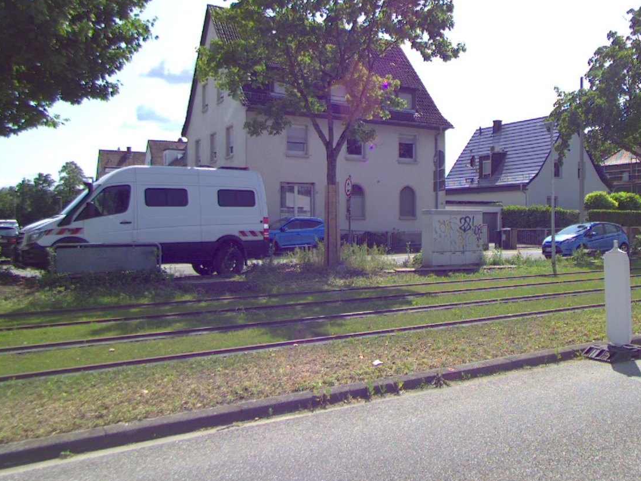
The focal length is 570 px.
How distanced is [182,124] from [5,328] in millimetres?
27241

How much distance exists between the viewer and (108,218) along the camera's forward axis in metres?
13.3

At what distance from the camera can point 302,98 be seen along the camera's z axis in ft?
53.5

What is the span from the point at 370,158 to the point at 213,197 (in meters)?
16.5

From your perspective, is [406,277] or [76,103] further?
[406,277]

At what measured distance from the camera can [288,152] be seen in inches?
1107

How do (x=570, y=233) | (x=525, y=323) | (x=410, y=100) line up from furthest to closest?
(x=410, y=100) > (x=570, y=233) > (x=525, y=323)

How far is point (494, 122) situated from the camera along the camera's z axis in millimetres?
46591

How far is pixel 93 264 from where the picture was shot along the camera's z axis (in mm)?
12488

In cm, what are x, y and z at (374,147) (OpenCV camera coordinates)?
(292, -476, 3022)

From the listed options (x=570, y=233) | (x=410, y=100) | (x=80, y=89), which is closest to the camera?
(x=80, y=89)

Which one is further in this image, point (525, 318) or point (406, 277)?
point (406, 277)

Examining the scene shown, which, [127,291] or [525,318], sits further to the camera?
[127,291]

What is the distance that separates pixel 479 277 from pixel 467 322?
258 inches

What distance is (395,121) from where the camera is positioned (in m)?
30.3

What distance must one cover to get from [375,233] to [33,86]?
56.8ft

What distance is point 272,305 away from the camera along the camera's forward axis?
1118cm

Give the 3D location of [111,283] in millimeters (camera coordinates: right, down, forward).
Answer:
(-4431, 871, 12511)

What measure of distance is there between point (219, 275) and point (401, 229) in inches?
722

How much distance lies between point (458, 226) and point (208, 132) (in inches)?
718

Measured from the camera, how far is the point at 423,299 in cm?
1142

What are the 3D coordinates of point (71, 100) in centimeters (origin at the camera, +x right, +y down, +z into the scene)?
(-553, -300, 1295)

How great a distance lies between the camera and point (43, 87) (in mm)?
12564
